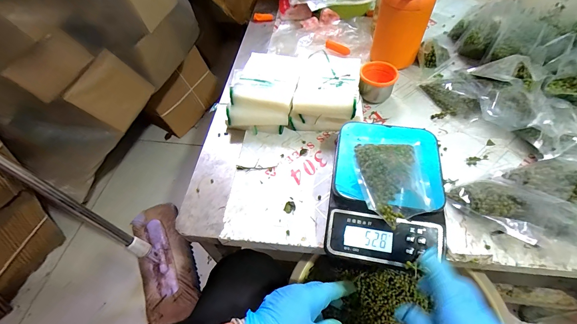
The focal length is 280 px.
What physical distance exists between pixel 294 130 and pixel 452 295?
353 mm

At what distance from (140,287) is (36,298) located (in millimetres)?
296

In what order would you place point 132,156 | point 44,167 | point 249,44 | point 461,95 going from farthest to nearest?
point 132,156, point 44,167, point 249,44, point 461,95

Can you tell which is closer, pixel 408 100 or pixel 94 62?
pixel 408 100

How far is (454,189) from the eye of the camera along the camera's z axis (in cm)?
42.2

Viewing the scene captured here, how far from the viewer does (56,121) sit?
2.387 ft

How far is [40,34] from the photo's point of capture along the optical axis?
1.858ft

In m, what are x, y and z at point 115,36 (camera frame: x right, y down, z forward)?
(-0.397, -0.287, 0.635)

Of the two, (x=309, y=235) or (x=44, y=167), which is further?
(x=44, y=167)

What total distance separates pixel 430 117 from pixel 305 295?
15.65 inches

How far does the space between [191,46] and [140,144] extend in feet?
1.351

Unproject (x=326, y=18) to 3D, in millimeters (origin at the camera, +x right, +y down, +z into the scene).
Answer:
(94, -358, 689)

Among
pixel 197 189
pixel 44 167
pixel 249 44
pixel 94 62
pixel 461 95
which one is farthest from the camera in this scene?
pixel 44 167

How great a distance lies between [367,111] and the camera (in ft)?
1.765

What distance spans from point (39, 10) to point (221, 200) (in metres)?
0.541

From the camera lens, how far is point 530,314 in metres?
0.674

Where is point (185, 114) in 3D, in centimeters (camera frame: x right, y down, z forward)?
(-40.6, -18.8, 108.8)

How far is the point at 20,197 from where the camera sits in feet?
2.345

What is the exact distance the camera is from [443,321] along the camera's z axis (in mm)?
234

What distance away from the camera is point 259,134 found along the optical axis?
0.513 m

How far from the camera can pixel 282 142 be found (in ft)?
1.644

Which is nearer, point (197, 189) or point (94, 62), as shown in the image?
point (197, 189)

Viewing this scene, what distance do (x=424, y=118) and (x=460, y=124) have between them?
2.43 inches
